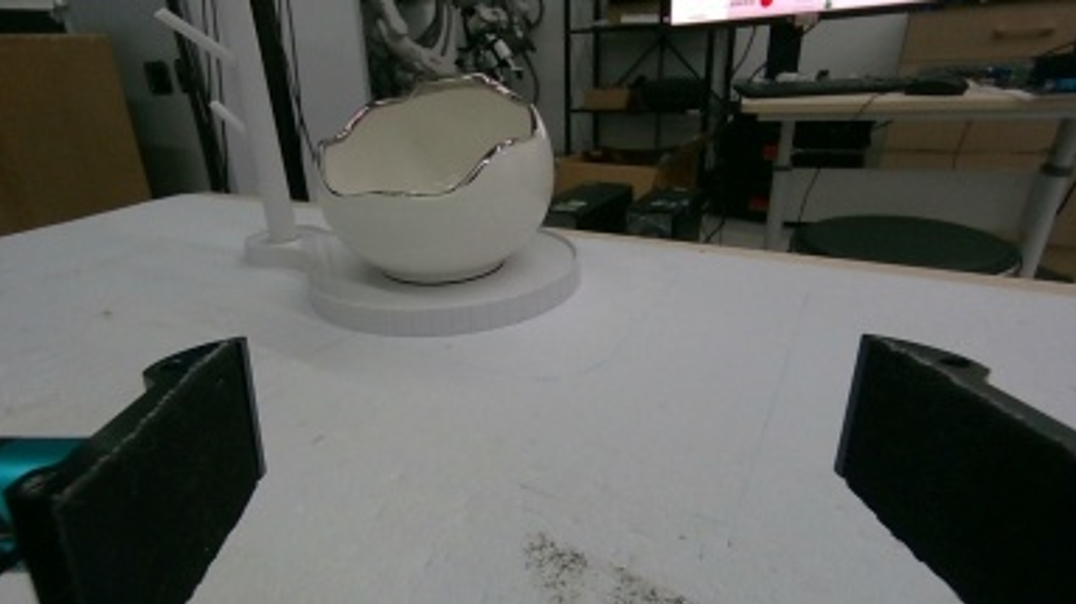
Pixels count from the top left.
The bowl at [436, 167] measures 12.1 centimeters across.
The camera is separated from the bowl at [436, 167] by 38.8 centimeters.
